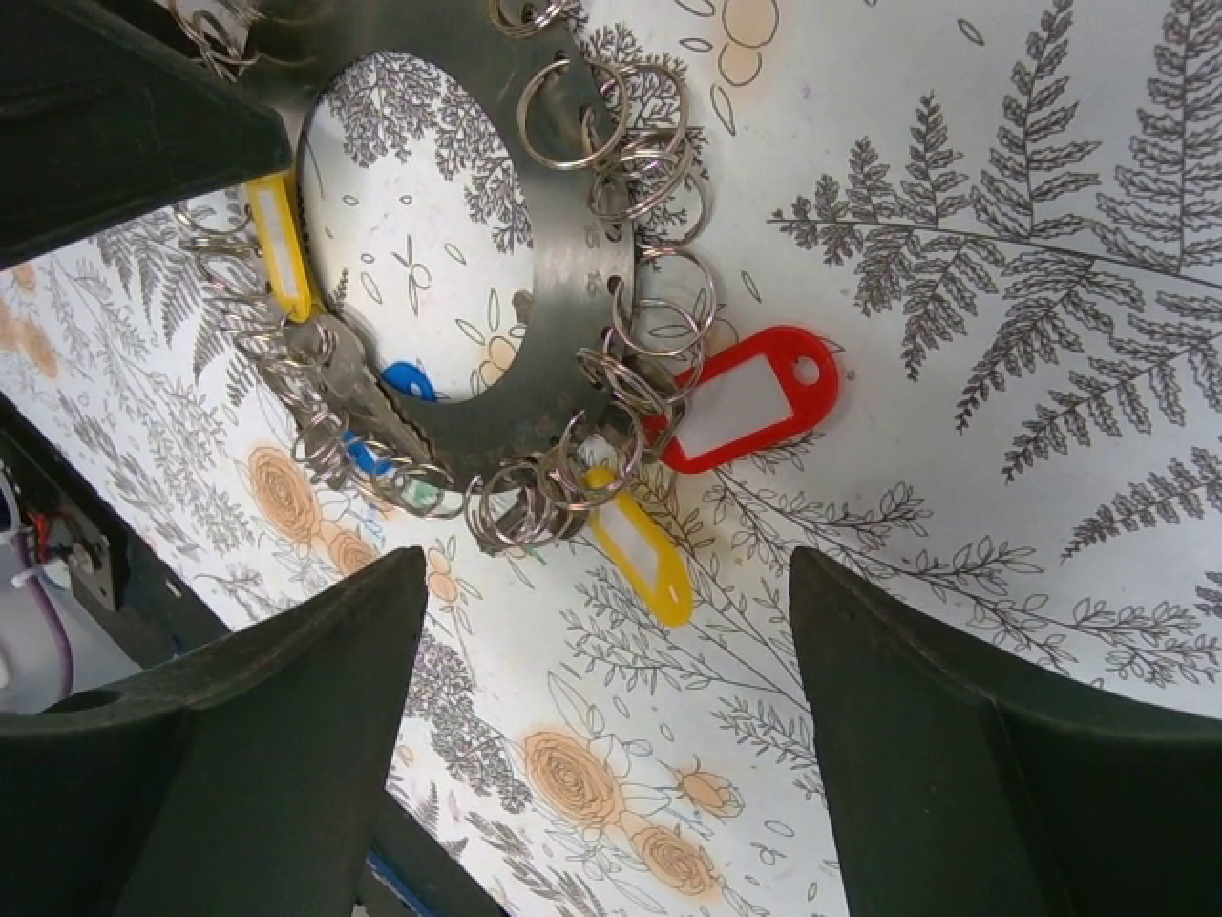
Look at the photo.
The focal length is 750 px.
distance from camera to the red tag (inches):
6.3
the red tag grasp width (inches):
0.9
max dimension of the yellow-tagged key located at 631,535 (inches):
1.3
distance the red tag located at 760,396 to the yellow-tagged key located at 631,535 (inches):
1.9
